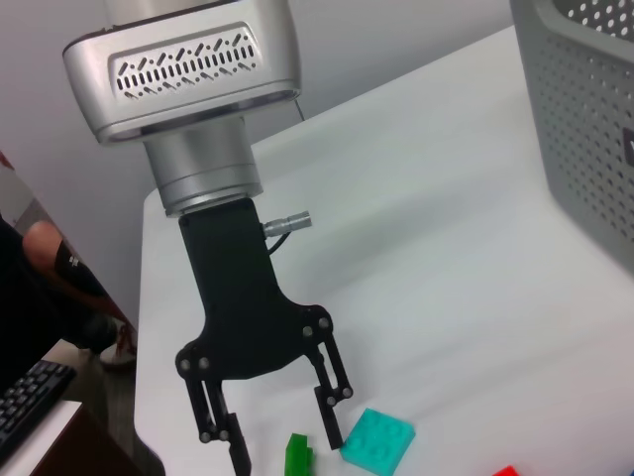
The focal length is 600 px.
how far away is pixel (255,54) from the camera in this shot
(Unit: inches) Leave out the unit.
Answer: 10.5
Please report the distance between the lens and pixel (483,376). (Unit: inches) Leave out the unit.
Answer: 13.9
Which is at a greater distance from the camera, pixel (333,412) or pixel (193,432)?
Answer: pixel (193,432)
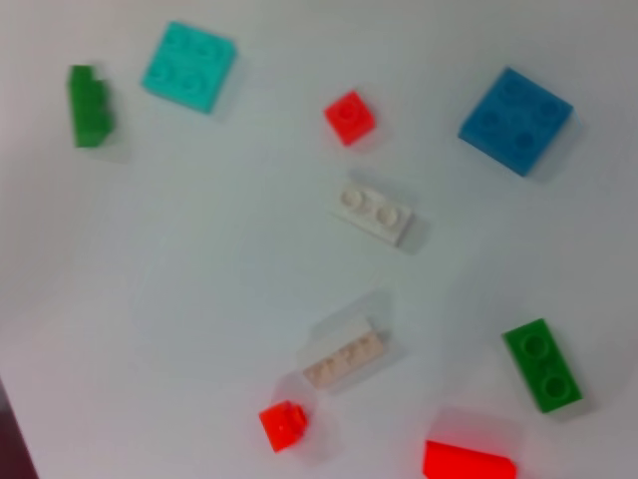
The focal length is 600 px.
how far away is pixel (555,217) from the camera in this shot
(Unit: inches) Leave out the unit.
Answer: 9.2
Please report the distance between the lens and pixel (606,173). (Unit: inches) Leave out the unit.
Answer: 9.2
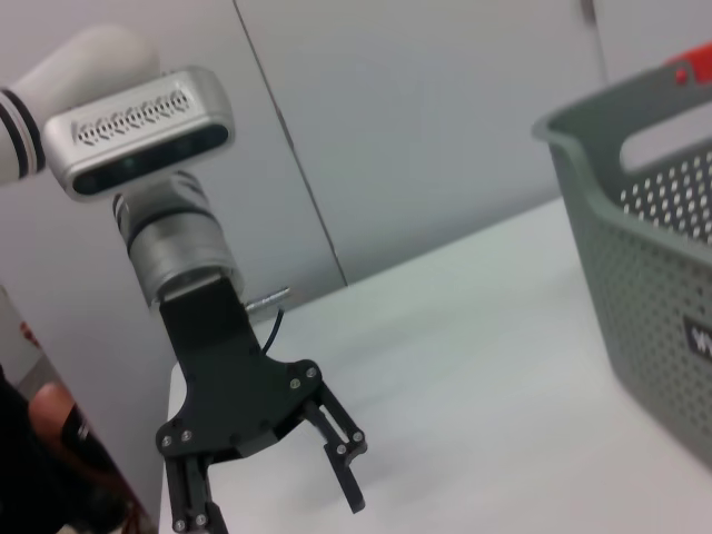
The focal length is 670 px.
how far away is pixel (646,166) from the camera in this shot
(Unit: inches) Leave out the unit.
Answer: 18.4
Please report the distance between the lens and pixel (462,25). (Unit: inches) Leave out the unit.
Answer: 29.3
